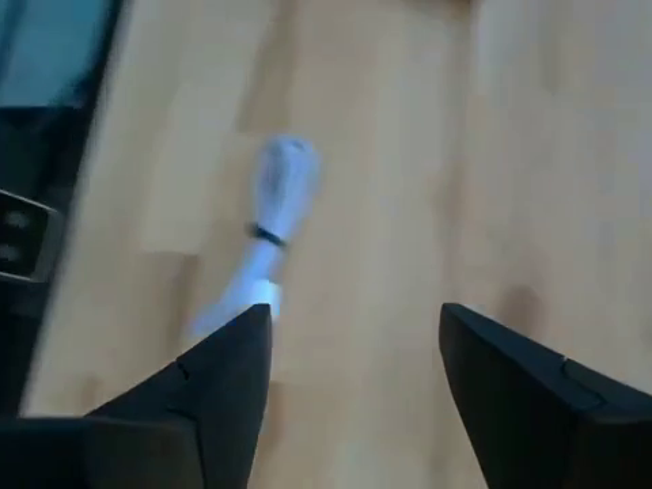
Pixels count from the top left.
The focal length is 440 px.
[INFO] camera depth of the spot at pixel (146,203): 25.4 cm
[INFO] Distance (the spot at pixel (177,379), the spot at pixel (124,367)): 19.0 cm
[INFO] the spot at pixel (124,367) camera distance: 23.1 cm
[INFO] shallower of the spot at pixel (12,46) and the spot at pixel (503,357): the spot at pixel (503,357)
